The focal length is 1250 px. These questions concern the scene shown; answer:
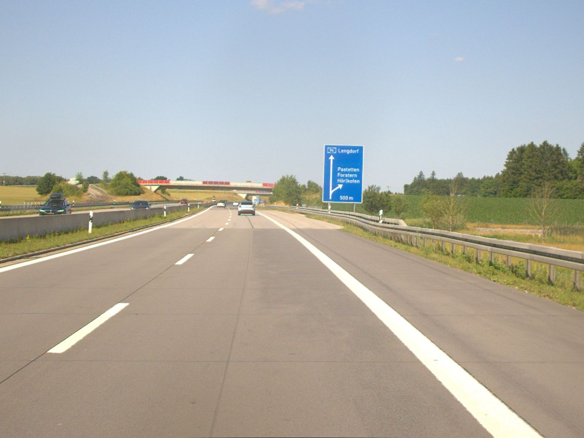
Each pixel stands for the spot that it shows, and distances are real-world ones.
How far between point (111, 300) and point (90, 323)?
11.6 feet

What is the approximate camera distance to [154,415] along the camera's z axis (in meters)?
8.98

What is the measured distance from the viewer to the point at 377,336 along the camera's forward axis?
1414 centimetres

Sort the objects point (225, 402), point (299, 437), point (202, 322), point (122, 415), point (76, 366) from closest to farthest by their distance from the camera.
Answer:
point (299, 437) < point (122, 415) < point (225, 402) < point (76, 366) < point (202, 322)

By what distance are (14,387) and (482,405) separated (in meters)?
3.75

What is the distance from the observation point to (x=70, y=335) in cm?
1409

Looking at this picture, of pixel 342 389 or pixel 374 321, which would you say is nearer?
pixel 342 389

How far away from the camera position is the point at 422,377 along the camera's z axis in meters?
10.8

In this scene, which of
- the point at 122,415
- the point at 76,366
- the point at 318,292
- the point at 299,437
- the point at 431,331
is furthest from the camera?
the point at 318,292

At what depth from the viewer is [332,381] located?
419 inches

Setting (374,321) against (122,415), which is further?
(374,321)

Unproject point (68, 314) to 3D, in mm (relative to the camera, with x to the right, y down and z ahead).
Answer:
(-2948, 1256, 16517)

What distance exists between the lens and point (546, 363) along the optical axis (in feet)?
38.9

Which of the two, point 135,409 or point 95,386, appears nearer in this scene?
point 135,409

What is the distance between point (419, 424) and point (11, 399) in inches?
128

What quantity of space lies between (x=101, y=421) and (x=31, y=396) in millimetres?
1180

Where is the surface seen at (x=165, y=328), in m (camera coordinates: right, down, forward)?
(-1.51, 1.30, 14.91)

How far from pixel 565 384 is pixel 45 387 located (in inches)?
170

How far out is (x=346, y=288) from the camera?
22.0 m

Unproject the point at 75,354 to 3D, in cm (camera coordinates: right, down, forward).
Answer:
(-215, 134, 1242)

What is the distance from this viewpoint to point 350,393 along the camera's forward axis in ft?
33.0

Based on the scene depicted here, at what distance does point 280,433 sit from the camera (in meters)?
8.29

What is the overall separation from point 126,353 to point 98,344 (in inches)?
35.1
